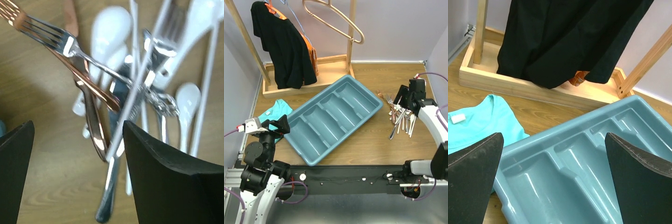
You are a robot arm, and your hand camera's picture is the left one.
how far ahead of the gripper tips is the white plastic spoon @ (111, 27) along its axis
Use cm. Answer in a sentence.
Only counting the approach direction, the white plastic spoon @ (111, 27) is forward of the fingertip plane by 12.9 cm.
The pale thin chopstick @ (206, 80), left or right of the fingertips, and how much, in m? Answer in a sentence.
The sideways correction needed to align the end effector with the pale thin chopstick @ (206, 80) is 0.145 m to the right.
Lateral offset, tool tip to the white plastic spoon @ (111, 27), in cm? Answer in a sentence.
Measured sideways from the fingers, the position of the white plastic spoon @ (111, 27) is 3.5 cm to the right.
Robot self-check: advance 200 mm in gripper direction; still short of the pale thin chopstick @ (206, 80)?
no
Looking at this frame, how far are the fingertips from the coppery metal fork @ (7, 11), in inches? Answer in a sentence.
The Euclidean distance from the gripper fingertips to the coppery metal fork @ (7, 11) is 8.1 in.
